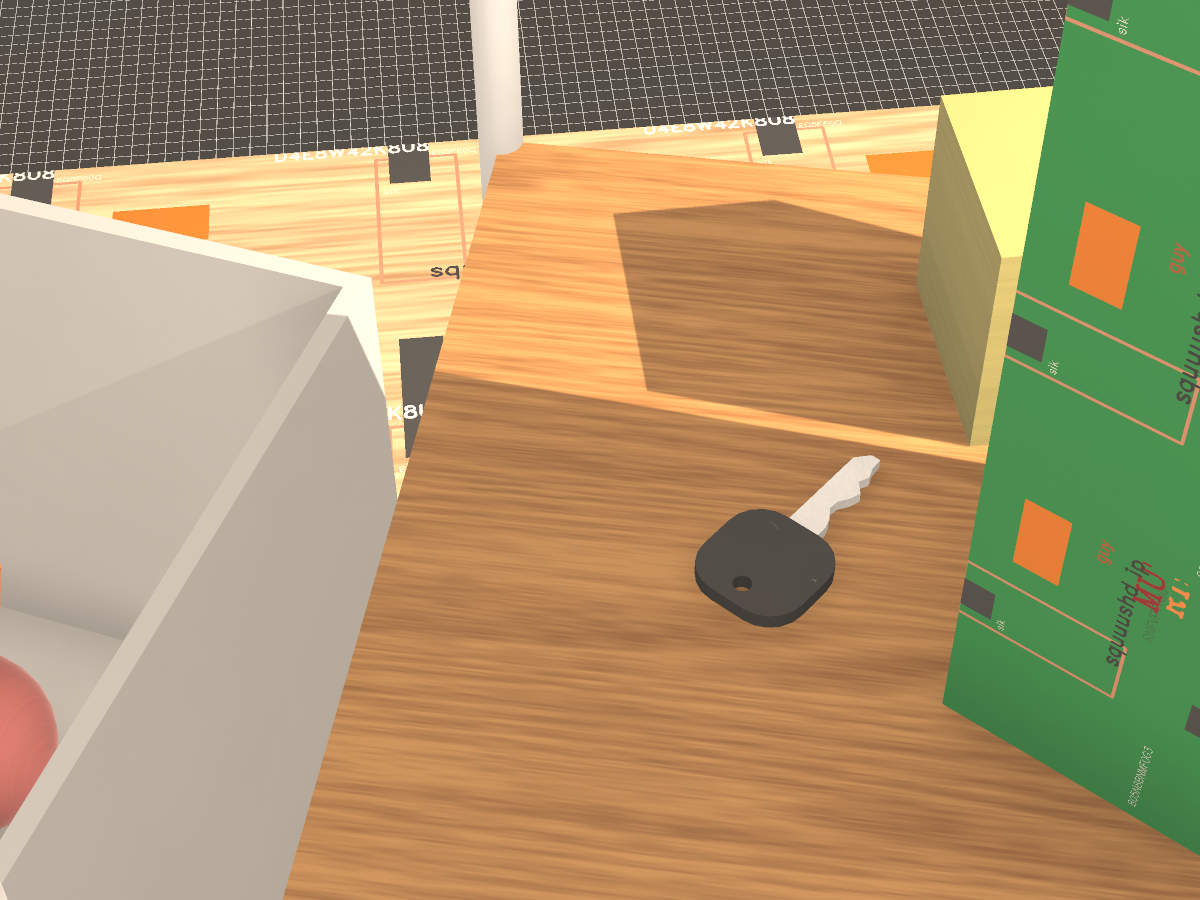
Based on this photo, what's the distance between the point at <184, 529> and the key at <779, 553>?
Estimated: 37.1 centimeters.
Estimate the camera's range to the point at <754, 785>.
39.8 centimeters, roughly.
Is the key at <779, 553> at less than 81 centimeters from the camera?
Yes.
does the point at <1021, 275> exceed 60 centimeters in distance from the camera
No.
Checking: how far is the point at <184, 529> from my camera right now?
Close to 75.5 centimeters.
From the camera's point of view, which is nearer: the point at <401, 462> or the point at <810, 881>?
The point at <810, 881> is closer.
In three-dimensional space, how far apart are the point at <754, 785> and the point at <391, 344>?
Looks like 56.3 centimeters.
